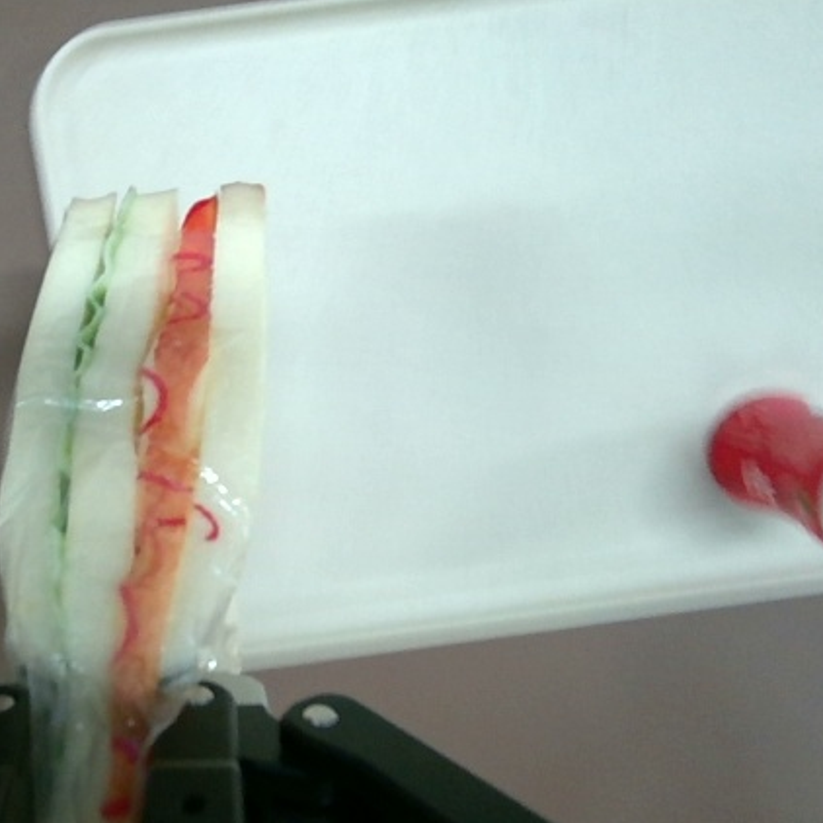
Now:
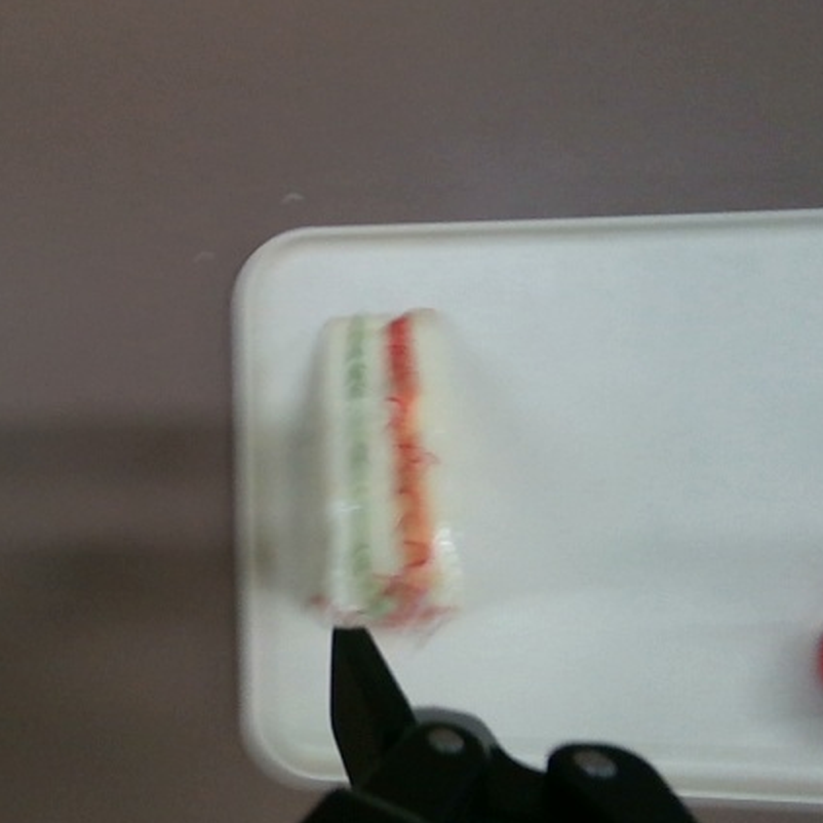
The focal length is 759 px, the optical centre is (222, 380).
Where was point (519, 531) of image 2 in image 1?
[393, 363]
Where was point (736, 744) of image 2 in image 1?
[628, 552]
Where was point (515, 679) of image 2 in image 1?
[404, 524]
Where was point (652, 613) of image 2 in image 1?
[539, 432]
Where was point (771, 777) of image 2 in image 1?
[661, 578]
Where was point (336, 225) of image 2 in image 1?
[144, 22]
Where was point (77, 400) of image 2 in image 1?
out of view
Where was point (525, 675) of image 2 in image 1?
[414, 518]
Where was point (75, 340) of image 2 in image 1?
out of view
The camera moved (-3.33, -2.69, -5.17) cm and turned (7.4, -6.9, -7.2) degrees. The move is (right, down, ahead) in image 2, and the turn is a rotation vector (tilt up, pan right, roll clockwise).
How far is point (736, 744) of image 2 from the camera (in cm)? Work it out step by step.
Same point in image 1: (628, 552)
Lens distortion: small
Without the rotation = (628, 552) rotated by (-7.4, 6.9, 7.2) degrees = (741, 740)
Shift in x = 741 − 736 = 5 px, too small to triangulate
Estimated depth ≈ 34.7 cm
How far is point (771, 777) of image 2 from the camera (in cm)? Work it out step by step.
Same point in image 1: (661, 578)
Lens distortion: small
Without the rotation = (661, 578) rotated by (-7.4, 6.9, 7.2) degrees = (780, 777)
Shift in x = 780 − 771 = 9 px, too small to triangulate
Estimated depth ≈ 34.6 cm
